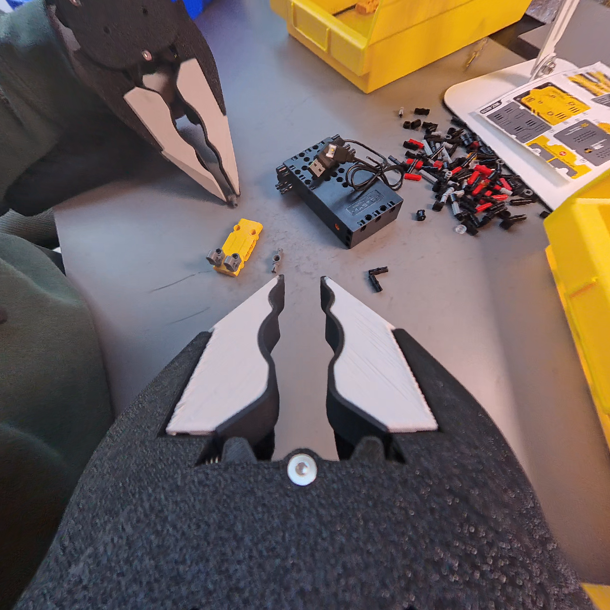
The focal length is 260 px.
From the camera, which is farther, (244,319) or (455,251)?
(455,251)

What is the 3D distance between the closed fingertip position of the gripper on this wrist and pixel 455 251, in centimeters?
15.4

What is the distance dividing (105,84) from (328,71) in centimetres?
27.0

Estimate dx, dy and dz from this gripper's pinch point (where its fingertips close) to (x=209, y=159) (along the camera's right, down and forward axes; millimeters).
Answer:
(-106, -148, 132)

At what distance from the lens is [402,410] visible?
6.7cm

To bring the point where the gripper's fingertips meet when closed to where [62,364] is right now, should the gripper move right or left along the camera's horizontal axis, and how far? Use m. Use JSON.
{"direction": "left", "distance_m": 0.160}

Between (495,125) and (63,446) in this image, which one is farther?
(495,125)

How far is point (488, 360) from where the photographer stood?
0.617ft

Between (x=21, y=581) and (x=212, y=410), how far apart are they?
0.17 meters

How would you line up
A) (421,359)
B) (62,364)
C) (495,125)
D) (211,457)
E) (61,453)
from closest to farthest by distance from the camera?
(211,457) → (421,359) → (61,453) → (62,364) → (495,125)

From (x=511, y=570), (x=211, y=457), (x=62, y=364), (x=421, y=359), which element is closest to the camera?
(x=511, y=570)

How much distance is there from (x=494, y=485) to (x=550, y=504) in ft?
0.56

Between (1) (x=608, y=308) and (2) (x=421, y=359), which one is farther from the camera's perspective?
(1) (x=608, y=308)

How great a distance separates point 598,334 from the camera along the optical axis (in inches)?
6.06

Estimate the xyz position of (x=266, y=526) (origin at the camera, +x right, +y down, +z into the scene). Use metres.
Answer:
(-0.007, 0.038, 0.044)

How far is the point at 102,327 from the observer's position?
215 mm

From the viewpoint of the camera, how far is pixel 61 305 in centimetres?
19.2

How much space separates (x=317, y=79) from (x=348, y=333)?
1.259ft

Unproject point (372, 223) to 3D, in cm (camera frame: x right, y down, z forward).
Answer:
(5.7, -6.9, 21.6)

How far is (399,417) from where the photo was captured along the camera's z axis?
0.07 m

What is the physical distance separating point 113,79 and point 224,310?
0.19 m

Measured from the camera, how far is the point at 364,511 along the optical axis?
46mm

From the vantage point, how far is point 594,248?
16.1 centimetres

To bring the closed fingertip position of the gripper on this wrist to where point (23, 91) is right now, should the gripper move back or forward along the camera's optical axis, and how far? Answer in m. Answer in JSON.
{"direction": "forward", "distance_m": 0.067}

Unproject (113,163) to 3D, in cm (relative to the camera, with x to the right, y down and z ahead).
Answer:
(-19.8, -14.6, 26.5)

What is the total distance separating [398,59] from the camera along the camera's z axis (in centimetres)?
29.4

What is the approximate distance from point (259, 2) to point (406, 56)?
304 mm
